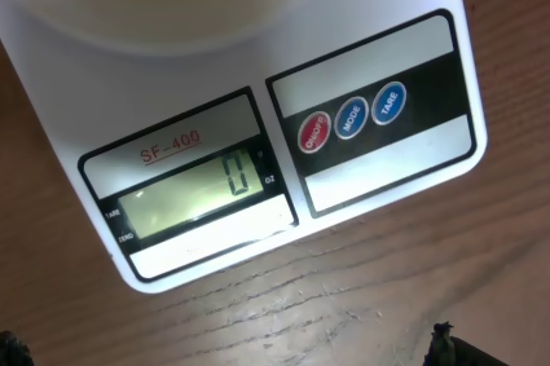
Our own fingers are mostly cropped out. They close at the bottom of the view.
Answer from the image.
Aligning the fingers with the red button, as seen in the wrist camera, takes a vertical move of 1.3 in up.
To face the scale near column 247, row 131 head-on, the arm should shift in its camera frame up.
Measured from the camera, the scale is 6.0 in away.
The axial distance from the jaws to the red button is 3.2 in.
